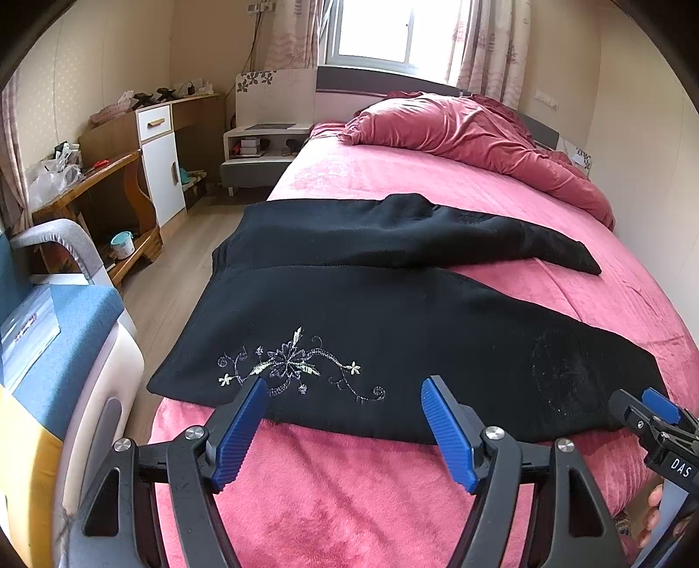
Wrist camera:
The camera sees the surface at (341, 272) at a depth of 31.9 cm.
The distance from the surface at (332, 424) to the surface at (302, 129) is 163.5 cm.
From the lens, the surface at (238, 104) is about 136.1 cm away.
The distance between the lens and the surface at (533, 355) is 26.2 cm.
